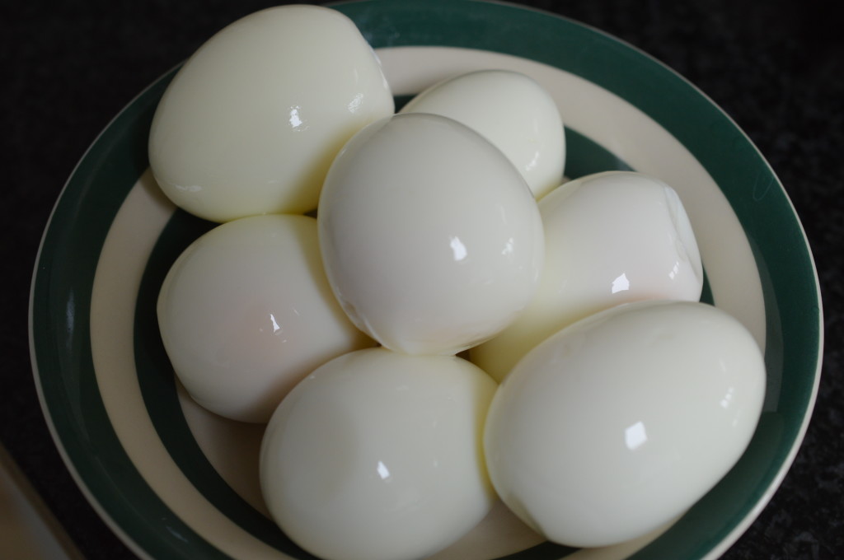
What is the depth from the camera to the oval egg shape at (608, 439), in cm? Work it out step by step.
Edge pixels: (485, 422), (759, 420)
Actual size parallel to the image plane ~ 5.2 cm
Size in pixels = sqrt((759 - 485)**2 + (422 - 420)**2) = 274 px
Focal length ~ 1400 px
Depth = focal length * actual size / size in pixels = 1400 * 5.2 / 274 = 26.6 cm
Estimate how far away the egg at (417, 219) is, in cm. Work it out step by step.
Edge pixels: (422, 113), (422, 356)
Actual size parallel to the image plane ~ 4.7 cm
Size in pixels = 356 - 113 = 243 px
Depth = focal length * actual size / size in pixels = 1400 * 4.7 / 243 = 27.1 cm
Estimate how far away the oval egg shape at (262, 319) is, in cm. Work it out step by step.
Edge pixels: (189, 245), (268, 420)
Actual size parallel to the image plane ~ 4.2 cm
Size in pixels = sqrt((268 - 189)**2 + (420 - 245)**2) = 192 px
Depth = focal length * actual size / size in pixels = 1400 * 4.2 / 192 = 30.6 cm
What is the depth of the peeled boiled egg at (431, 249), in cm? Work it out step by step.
Edge pixels: (420, 113), (420, 356)
Actual size parallel to the image plane ~ 4.7 cm
Size in pixels = 356 - 113 = 243 px
Depth = focal length * actual size / size in pixels = 1400 * 4.7 / 243 = 27.1 cm
